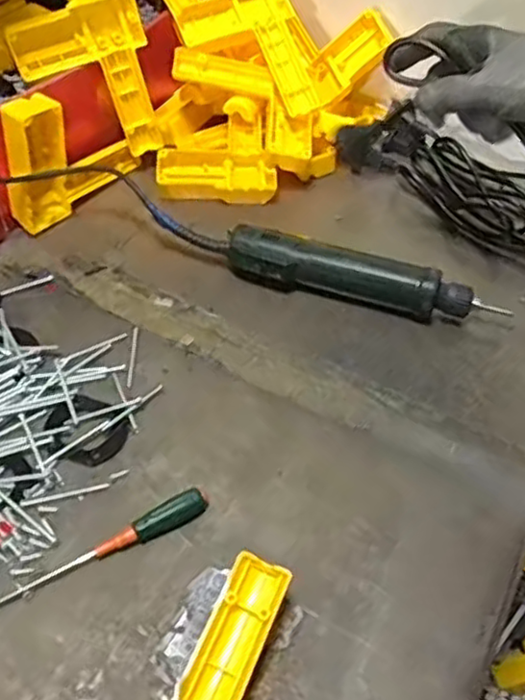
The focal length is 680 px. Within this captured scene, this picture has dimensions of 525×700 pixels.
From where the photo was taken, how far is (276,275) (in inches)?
22.78

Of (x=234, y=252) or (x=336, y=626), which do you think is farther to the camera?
(x=234, y=252)

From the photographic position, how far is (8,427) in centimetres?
49.4

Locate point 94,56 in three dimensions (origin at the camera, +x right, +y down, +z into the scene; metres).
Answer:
(-0.153, -0.269, 0.621)

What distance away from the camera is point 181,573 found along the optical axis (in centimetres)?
43.8

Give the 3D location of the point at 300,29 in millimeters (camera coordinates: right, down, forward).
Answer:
(39, -328, 679)

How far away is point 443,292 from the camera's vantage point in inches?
21.93

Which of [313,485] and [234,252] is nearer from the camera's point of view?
[313,485]

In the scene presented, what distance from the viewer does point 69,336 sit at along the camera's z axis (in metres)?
0.558

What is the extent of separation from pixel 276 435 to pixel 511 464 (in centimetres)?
17.3

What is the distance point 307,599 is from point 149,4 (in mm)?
616

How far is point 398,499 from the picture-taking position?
1.527ft

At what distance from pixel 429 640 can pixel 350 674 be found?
52 millimetres

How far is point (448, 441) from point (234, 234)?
255 millimetres

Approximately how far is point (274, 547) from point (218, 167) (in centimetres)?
39.5

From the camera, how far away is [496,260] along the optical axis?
631mm

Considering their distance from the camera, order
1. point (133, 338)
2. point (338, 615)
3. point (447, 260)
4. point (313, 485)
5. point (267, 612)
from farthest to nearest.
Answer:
point (447, 260) > point (133, 338) > point (313, 485) > point (338, 615) > point (267, 612)

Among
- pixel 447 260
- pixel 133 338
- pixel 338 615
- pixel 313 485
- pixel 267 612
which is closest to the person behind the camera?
pixel 267 612

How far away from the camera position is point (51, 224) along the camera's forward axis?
64.0 centimetres

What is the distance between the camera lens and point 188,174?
666 millimetres

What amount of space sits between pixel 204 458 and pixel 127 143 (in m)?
0.345

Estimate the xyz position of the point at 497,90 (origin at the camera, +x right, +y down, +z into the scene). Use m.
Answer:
(0.150, -0.165, 0.417)
